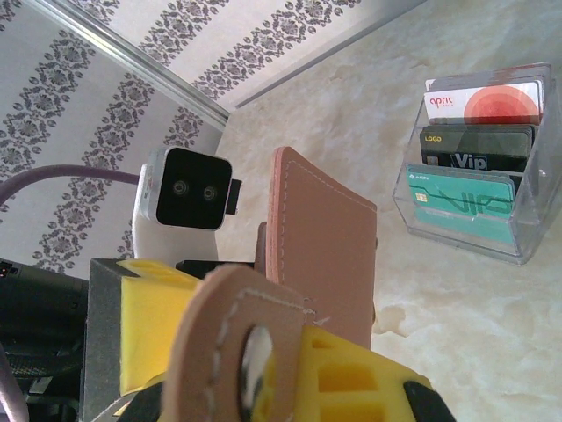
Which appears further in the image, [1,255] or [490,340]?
[1,255]

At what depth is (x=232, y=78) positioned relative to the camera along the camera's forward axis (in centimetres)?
76.4

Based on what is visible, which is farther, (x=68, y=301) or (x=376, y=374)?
(x=68, y=301)

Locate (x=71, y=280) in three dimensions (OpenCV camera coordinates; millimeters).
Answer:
(-134, 42, 219)

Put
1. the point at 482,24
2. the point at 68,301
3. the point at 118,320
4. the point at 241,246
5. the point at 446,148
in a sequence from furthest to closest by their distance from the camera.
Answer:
the point at 241,246 → the point at 482,24 → the point at 446,148 → the point at 68,301 → the point at 118,320

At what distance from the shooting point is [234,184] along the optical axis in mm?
209

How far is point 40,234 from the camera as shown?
24.80 inches

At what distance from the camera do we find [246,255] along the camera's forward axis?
0.540m

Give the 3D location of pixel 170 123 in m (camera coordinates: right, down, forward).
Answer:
(-0.261, -0.216, 0.815)

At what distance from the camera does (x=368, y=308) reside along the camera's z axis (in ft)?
0.464

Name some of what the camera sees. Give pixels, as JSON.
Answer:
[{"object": "card holder", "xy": [320, 247]}, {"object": "clear card rack", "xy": [403, 198]}]

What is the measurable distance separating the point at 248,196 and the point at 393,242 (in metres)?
0.316

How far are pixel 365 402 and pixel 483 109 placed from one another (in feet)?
0.883

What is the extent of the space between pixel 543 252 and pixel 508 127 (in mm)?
95

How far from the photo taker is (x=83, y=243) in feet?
2.208

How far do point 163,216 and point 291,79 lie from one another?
57.0 cm

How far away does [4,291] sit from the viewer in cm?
18.5

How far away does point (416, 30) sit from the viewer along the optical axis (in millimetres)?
455
